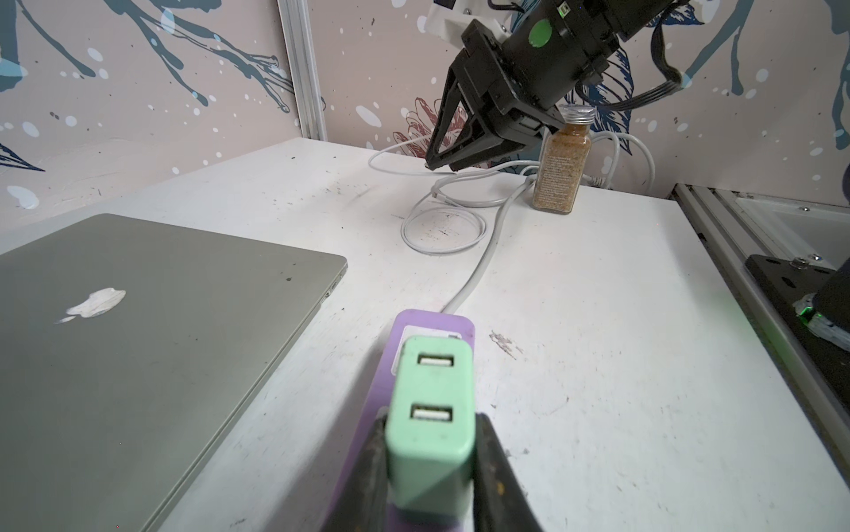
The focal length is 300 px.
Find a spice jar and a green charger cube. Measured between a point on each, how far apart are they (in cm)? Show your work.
Spice jar: pixel (565, 152), depth ≈ 34.3 cm
Green charger cube: pixel (432, 405), depth ≈ 8.8 cm
Gap in the image plane ≈ 22.4 cm
Depth gap = 34.3 − 8.8 = 25.5 cm
Distance = √(gap in the image plane² + depth gap²) = √(22.4² + 25.5²) = 33.9 cm
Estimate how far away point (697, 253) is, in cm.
31.6
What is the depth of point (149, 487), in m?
0.133
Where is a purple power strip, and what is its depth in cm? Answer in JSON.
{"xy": [414, 322], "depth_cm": 17.4}
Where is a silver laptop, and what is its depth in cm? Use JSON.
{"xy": [128, 389], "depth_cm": 16.8}
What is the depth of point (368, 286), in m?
0.264
